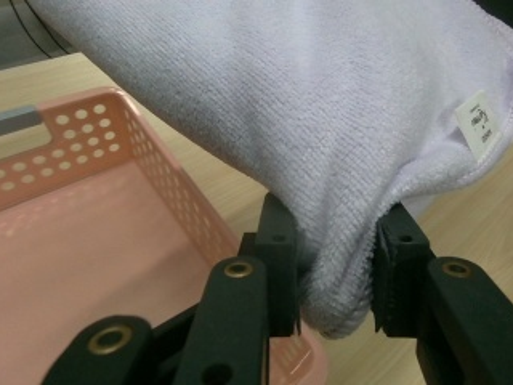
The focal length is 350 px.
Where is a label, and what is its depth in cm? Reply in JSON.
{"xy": [476, 125], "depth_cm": 11.7}
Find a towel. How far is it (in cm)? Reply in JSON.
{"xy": [340, 265], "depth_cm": 8.8}
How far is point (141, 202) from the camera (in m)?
0.333
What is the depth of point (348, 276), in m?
0.090
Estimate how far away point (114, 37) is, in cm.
9.0
